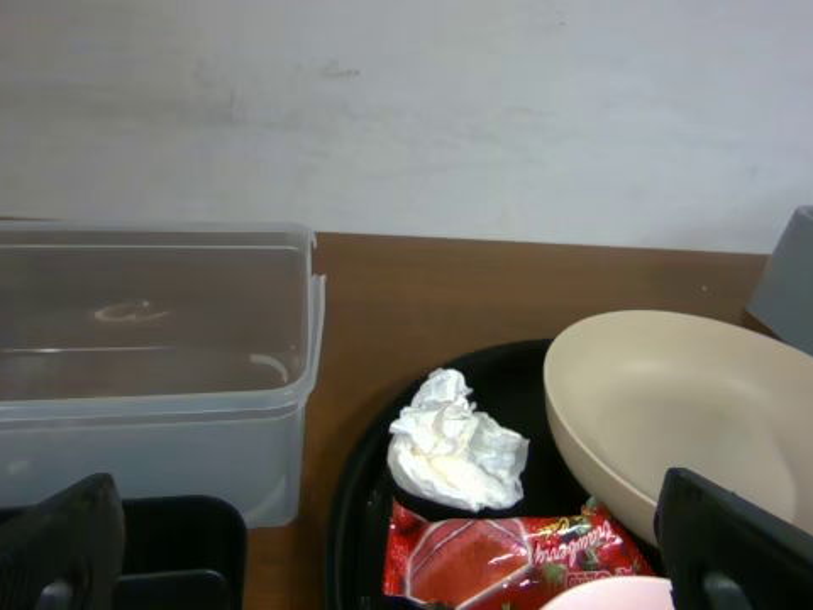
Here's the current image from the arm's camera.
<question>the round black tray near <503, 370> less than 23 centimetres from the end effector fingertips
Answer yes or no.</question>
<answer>No</answer>
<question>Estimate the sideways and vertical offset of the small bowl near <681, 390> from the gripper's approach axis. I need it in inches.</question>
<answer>8.0 inches to the right; 6.1 inches down</answer>
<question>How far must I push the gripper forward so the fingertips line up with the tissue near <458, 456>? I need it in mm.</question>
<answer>160 millimetres</answer>
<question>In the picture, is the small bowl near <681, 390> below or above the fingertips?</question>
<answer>Above</answer>
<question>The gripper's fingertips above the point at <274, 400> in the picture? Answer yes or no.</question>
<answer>No</answer>
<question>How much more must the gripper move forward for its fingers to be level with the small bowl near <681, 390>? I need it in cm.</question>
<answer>25.6 centimetres</answer>
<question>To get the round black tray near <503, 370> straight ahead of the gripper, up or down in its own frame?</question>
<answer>Down</answer>
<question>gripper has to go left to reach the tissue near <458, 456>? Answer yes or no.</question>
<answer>No</answer>
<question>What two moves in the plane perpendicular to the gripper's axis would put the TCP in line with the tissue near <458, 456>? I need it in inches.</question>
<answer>1.3 inches to the right; 5.2 inches down</answer>
